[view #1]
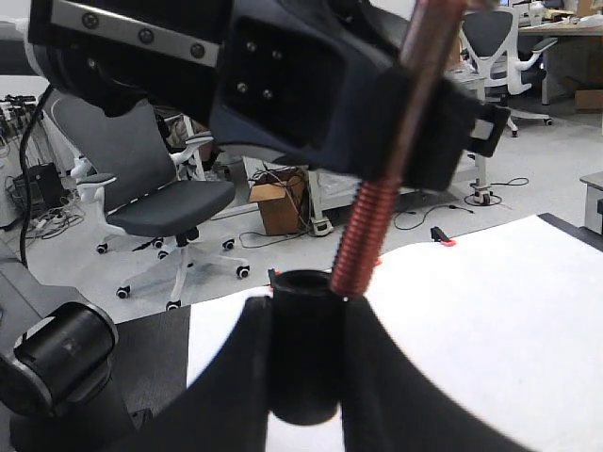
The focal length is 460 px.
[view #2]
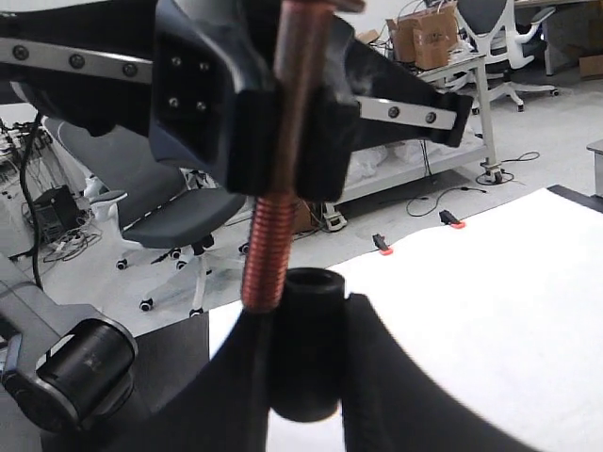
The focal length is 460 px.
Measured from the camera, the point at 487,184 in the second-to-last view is 99.2 inches away.
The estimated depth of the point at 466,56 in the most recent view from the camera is 92.7 inches.
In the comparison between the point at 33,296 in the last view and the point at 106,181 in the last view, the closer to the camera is the point at 33,296 in the last view.
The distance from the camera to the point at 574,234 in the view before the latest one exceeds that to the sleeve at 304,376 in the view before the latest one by 23.8 inches.
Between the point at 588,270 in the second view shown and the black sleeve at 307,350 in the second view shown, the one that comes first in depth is the black sleeve at 307,350 in the second view shown.
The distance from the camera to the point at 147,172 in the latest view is 87.4 inches.
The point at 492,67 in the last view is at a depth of 145.3 inches.
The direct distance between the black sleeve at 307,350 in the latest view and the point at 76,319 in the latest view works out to 16.2 inches.
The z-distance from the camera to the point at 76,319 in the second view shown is 17.5 inches.
